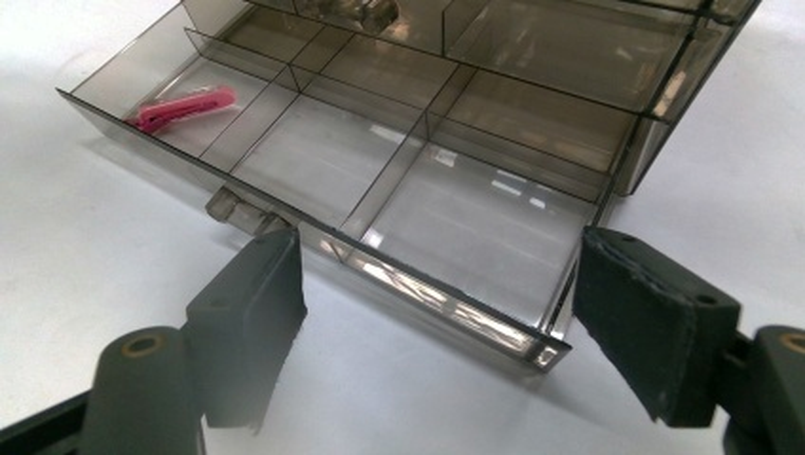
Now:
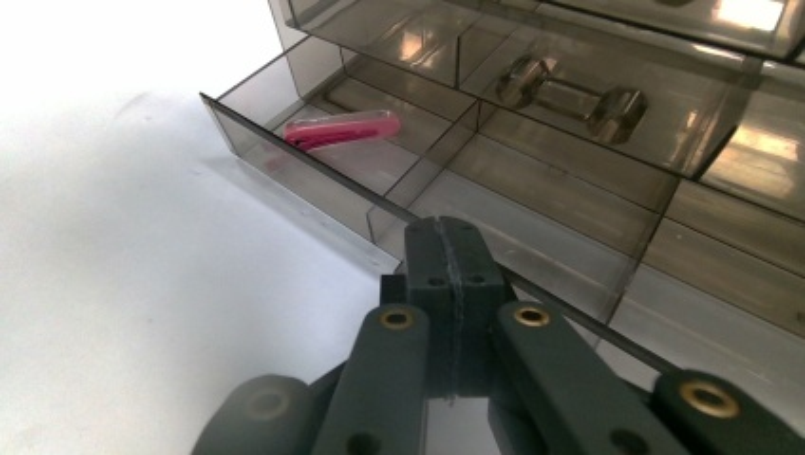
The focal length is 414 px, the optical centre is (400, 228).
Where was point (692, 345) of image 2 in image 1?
[468, 179]
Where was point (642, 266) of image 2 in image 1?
[445, 134]
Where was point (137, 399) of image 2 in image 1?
[85, 254]
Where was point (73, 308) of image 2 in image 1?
[34, 206]
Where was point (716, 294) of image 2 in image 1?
[492, 146]
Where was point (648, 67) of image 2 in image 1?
out of view
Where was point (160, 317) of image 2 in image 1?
[99, 204]
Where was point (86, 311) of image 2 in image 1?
[44, 207]
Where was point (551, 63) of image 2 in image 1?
out of view
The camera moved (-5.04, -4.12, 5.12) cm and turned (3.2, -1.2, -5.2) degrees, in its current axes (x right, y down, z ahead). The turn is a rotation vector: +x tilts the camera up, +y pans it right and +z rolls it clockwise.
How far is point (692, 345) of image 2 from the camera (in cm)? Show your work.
In image 1: (468, 179)
Lens distortion: small
With the camera's turn undone = (468, 179) rotated by (-3.2, 1.2, 5.2) degrees = (480, 209)
Disparity in x = 480 - 692 = -212 px
Pixels from centre = 480 - 400 = 80 px
Depth = (focal length * move right - pixels from centre * move ahead) / disparity = (414 * (-5.04) - 80 * 5.12) / (-212) = (-2086.56 - 409.6) / (-212) = -2496.16 / (-212) = 11.8 cm
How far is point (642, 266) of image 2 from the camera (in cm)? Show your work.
In image 1: (445, 134)
Lens distortion: small
With the camera's turn undone = (445, 134) rotated by (-3.2, 1.2, 5.2) degrees = (460, 163)
Disparity in x = 460 - 642 = -182 px
Pixels from centre = 460 - 400 = 60 px
Depth = (focal length * move right - pixels from centre * move ahead) / disparity = (414 * (-5.04) - 60 * 5.12) / (-182) = (-2086.56 - 307.2) / (-182) = -2393.76 / (-182) = 13.2 cm
